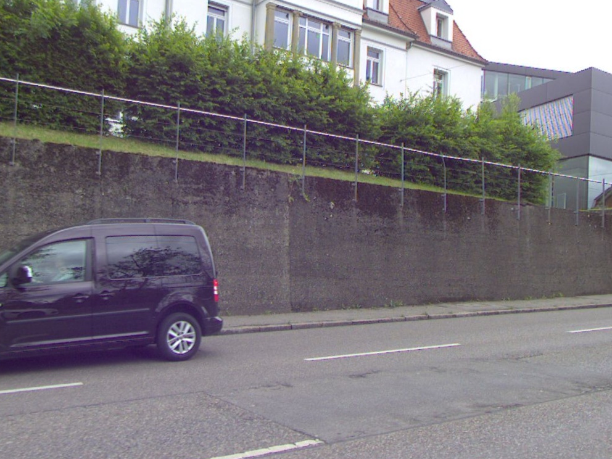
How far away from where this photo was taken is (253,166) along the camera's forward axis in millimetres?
13513

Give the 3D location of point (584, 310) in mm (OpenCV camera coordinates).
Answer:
(6445, 1834, 14966)

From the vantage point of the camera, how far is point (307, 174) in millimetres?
14367

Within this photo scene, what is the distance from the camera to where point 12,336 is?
6760 mm

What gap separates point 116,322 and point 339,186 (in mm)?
8313

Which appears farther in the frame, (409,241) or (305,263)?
(409,241)

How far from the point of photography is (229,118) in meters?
15.8

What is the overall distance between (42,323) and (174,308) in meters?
1.71

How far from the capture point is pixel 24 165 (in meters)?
10.5

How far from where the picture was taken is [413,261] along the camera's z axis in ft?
52.7

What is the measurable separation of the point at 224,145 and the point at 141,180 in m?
4.58

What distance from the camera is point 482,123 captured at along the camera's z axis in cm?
2216

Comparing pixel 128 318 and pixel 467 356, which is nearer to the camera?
pixel 128 318

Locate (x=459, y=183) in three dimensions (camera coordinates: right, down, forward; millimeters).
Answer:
(5174, -1507, 21444)

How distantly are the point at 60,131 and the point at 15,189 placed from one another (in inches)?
132

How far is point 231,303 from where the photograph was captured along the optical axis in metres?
8.71

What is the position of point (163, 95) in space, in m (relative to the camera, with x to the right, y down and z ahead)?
(-3.63, -3.26, 15.06)

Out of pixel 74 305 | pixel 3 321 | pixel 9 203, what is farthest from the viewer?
pixel 9 203

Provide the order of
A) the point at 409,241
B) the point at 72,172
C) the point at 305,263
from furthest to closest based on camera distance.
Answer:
the point at 409,241 → the point at 305,263 → the point at 72,172

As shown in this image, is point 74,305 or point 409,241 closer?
point 74,305

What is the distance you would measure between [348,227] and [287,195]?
6.40ft

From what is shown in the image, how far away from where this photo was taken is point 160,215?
1192 cm

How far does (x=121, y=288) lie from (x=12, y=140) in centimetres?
461
